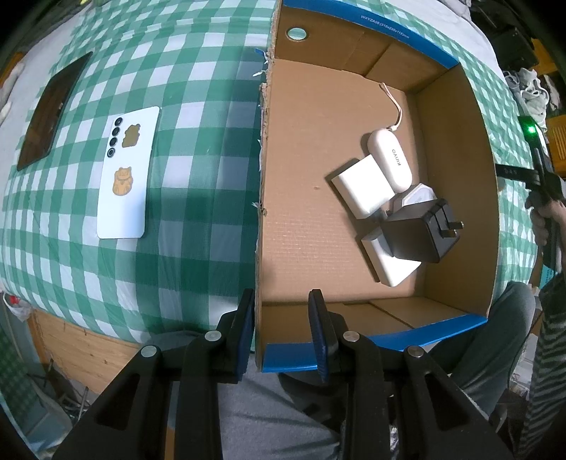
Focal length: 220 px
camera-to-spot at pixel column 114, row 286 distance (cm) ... 19.3
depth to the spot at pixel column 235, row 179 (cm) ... 20.8
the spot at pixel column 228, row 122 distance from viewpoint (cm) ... 20.6
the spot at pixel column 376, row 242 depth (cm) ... 19.9
